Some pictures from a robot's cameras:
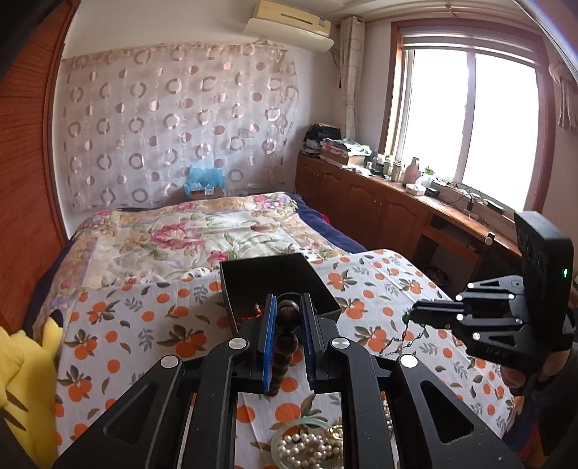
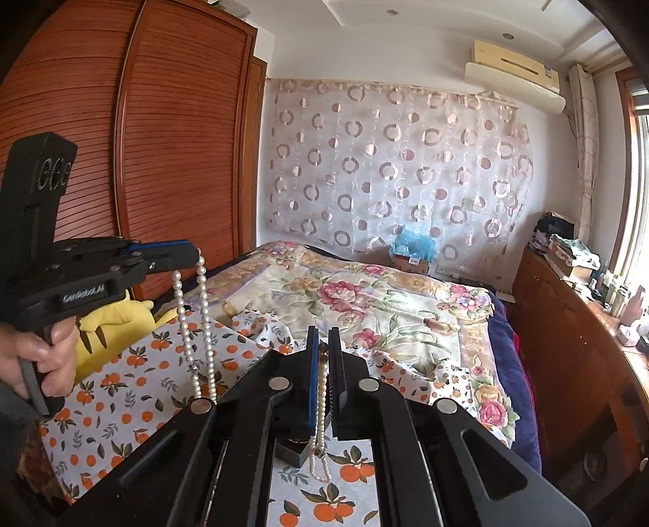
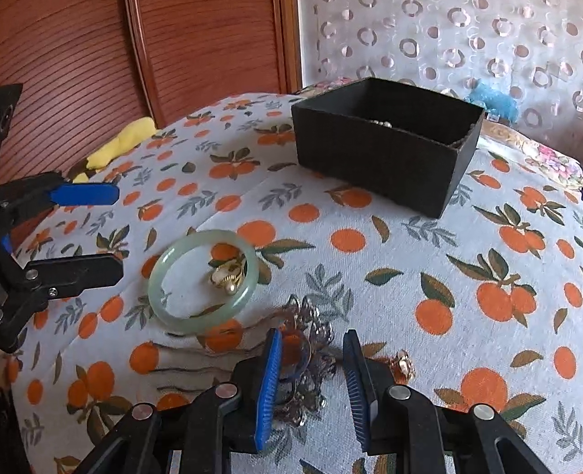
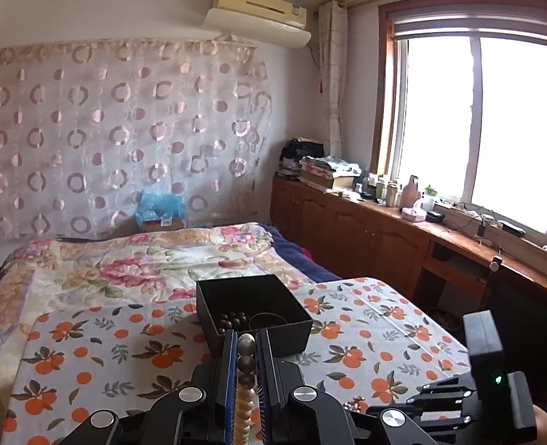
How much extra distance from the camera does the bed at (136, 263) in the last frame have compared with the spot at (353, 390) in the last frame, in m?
0.85 m
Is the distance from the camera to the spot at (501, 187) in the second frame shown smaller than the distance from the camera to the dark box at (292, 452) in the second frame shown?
Nope
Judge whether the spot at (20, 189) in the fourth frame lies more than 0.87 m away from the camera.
Yep
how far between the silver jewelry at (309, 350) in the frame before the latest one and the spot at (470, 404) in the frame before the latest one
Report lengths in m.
0.08 m
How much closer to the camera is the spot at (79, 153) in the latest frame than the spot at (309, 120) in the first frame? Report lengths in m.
0.43 m
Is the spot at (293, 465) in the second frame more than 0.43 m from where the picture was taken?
Nope
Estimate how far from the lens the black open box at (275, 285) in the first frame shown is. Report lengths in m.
0.34 m
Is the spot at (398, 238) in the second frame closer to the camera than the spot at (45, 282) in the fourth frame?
Nope
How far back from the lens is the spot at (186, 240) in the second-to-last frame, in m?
0.19 m
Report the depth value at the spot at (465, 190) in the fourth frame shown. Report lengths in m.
1.54 m
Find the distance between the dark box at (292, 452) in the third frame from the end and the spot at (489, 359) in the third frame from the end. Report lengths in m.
0.91 m
